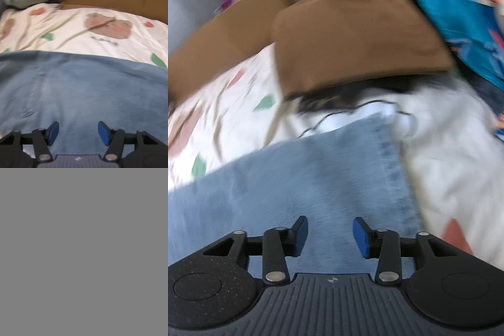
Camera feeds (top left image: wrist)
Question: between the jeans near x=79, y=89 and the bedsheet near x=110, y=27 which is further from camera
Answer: the bedsheet

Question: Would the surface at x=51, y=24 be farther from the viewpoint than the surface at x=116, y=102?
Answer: yes

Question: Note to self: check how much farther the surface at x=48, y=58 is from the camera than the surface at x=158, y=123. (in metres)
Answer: approx. 0.070 m

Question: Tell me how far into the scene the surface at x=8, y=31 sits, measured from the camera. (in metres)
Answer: approx. 0.377 m

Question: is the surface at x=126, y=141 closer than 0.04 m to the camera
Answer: no

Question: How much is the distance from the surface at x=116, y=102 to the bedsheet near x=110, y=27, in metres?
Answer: approx. 0.307 m

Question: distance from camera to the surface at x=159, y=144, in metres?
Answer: approx. 0.060 m

